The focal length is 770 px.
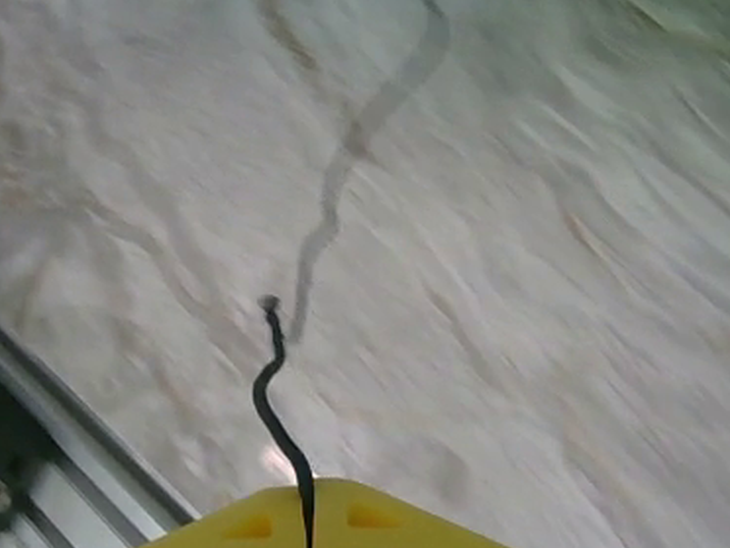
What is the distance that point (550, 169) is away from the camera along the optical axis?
29.0 centimetres

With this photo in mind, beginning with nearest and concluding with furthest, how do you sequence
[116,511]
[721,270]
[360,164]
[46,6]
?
[721,270] → [360,164] → [116,511] → [46,6]

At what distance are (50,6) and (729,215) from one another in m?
0.36

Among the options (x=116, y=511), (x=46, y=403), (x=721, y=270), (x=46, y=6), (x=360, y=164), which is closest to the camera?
(x=721, y=270)

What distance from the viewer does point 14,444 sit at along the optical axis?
362 millimetres

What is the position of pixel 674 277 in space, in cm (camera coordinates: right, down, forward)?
(10.4, 0.1, 26.9)

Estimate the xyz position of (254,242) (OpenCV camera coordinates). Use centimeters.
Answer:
(-4.9, -1.4, 33.5)

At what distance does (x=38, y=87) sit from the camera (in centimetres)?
40.4

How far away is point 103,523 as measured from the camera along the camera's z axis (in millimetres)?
344

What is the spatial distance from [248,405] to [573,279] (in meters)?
0.14

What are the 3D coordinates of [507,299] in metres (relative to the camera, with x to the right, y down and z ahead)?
(0.052, 0.009, 0.289)

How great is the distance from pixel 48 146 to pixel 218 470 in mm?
198

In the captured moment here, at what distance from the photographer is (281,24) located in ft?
1.14

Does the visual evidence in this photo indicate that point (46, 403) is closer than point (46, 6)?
Yes

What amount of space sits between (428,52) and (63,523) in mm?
270

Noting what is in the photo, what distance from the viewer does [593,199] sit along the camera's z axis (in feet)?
0.93

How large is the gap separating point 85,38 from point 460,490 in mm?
297

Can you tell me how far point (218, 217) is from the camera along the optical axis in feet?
1.13

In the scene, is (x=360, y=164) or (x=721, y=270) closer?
(x=721, y=270)

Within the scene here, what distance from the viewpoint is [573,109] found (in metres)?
0.29

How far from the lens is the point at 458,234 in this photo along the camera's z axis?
0.30 metres

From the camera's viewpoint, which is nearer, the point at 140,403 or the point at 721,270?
the point at 721,270

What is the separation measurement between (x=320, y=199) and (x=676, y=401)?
0.15 meters
